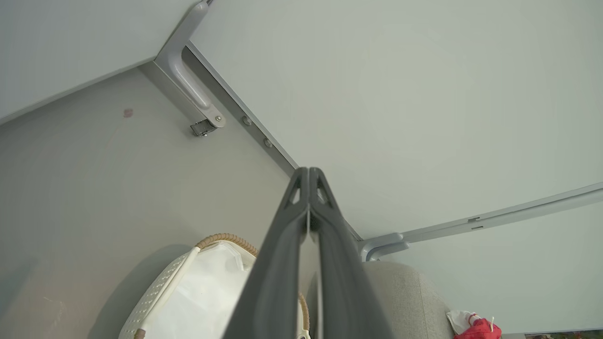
What's the camera depth reading for point (278, 83)? [inches]
Around 23.8 inches.
What's the camera depth reading for point (273, 107)? [inches]
Around 25.7 inches.
What's the camera depth reading for point (452, 137)? [inches]
Around 23.3 inches.
What's the camera depth reading for point (62, 75)? [inches]
Around 11.8 inches.
What's the camera depth reading for point (215, 77)? [inches]
Around 25.2 inches.
